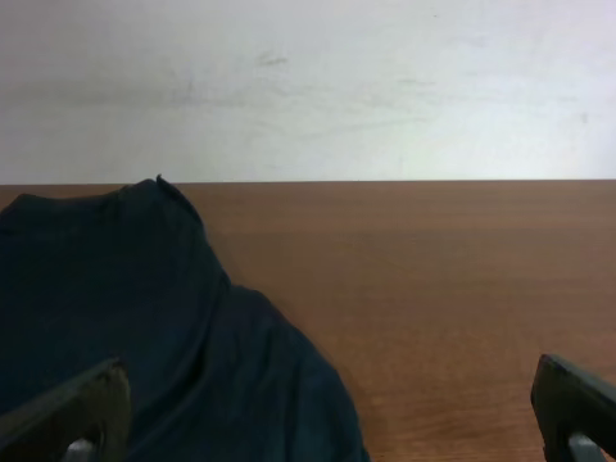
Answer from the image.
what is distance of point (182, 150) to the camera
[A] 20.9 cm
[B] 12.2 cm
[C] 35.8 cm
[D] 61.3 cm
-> [D]
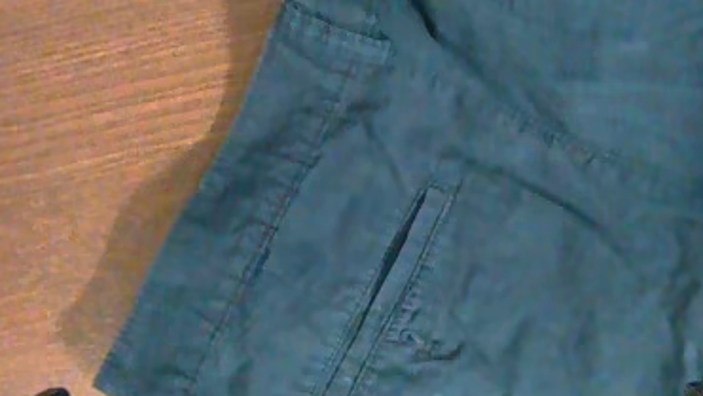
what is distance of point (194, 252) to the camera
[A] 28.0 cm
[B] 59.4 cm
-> [A]
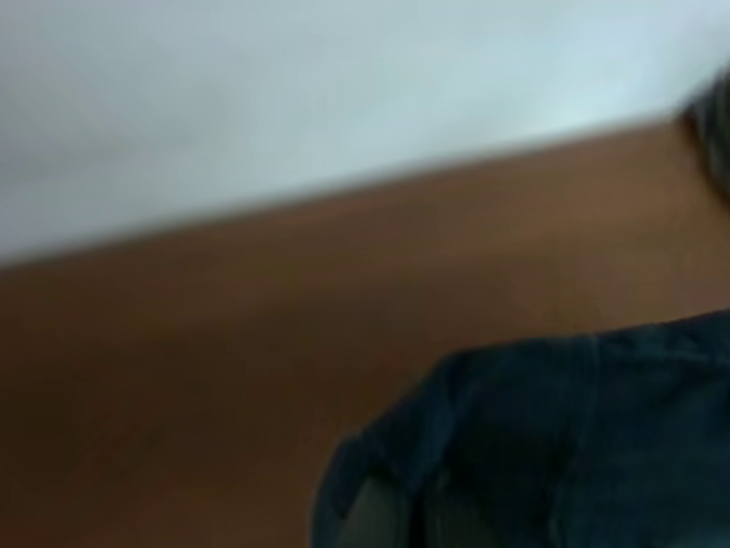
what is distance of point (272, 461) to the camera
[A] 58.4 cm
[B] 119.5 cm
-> [A]
